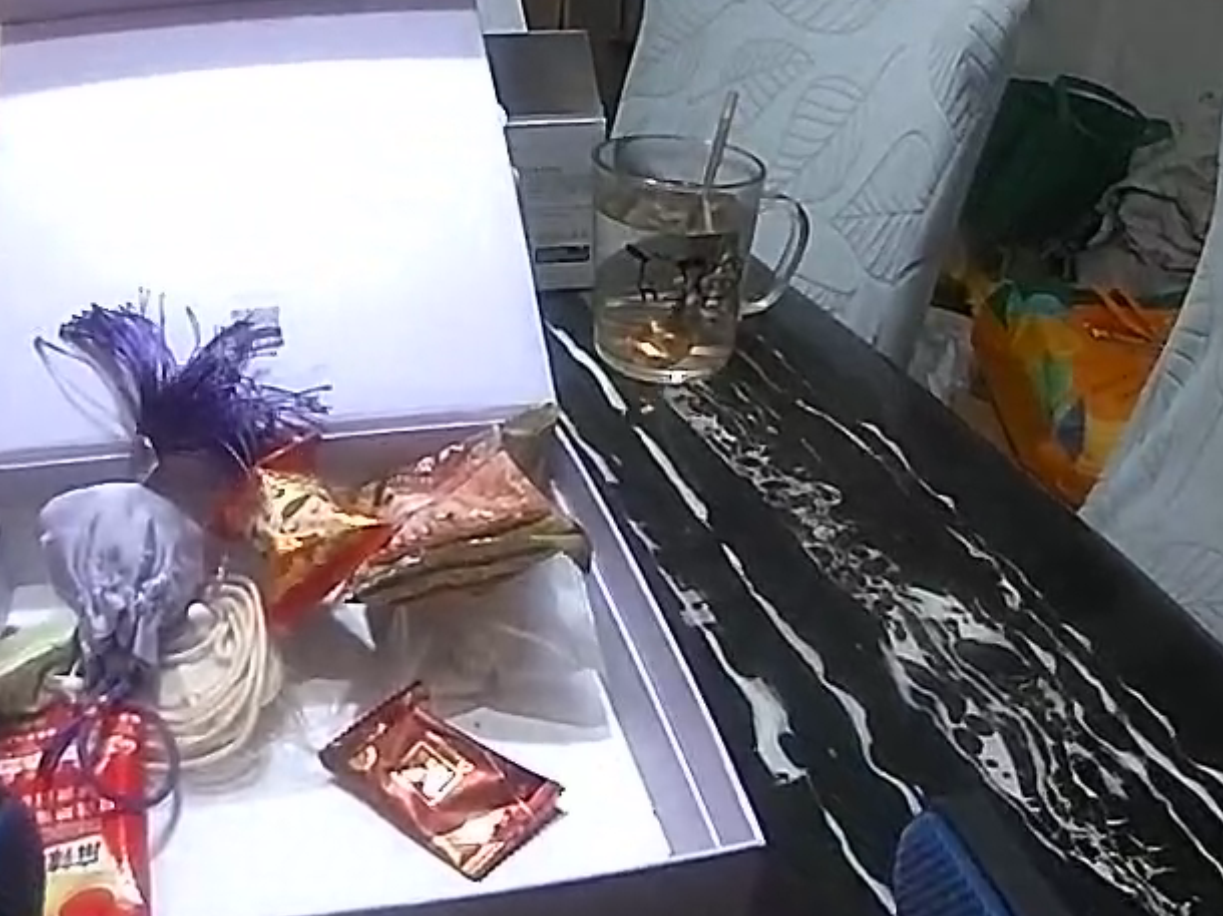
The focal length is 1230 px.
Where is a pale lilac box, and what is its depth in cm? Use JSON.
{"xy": [666, 714], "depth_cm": 35.9}
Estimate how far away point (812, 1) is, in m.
0.903
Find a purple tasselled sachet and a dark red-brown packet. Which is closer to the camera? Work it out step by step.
Purple tasselled sachet: at (185, 393), depth ≈ 43.3 cm
Dark red-brown packet: at (446, 784), depth ≈ 36.6 cm
Compare the depths: 36.6 < 43.3
Answer: dark red-brown packet
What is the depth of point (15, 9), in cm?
51.0
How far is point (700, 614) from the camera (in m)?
0.459
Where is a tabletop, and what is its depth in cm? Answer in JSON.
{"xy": [867, 634], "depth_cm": 44.7}
